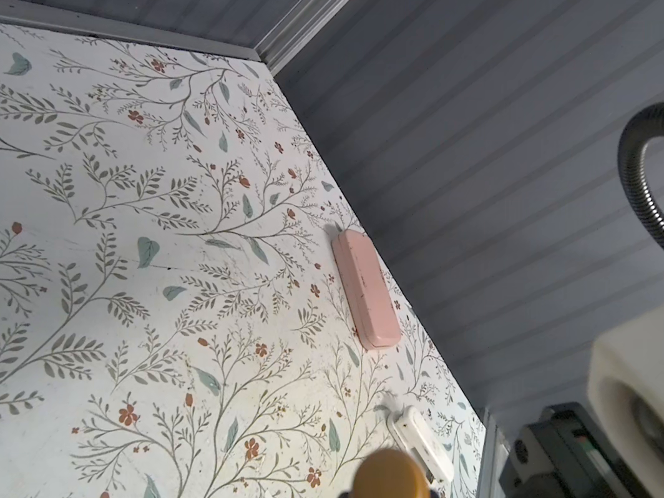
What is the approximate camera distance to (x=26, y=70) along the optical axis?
14.98 inches

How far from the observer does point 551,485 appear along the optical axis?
10.7cm

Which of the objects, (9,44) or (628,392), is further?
(9,44)

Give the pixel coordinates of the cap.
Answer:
(390, 487)

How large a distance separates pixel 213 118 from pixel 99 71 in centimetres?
12.7

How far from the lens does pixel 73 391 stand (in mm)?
291

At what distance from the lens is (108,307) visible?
0.334 meters

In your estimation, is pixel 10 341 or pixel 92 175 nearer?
pixel 10 341

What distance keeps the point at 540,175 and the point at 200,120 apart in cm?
48.7

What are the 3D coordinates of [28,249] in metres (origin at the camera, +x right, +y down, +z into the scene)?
(-0.203, 0.002, 0.315)

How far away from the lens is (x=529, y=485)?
10.9 centimetres

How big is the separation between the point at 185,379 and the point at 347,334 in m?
0.235

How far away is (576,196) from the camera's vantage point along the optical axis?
608mm

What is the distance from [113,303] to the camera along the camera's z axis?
0.339m

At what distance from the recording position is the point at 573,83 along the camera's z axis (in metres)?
0.576

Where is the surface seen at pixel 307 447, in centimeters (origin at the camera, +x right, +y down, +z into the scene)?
(-2.1, 18.2, 40.5)

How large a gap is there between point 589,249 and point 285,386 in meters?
0.510
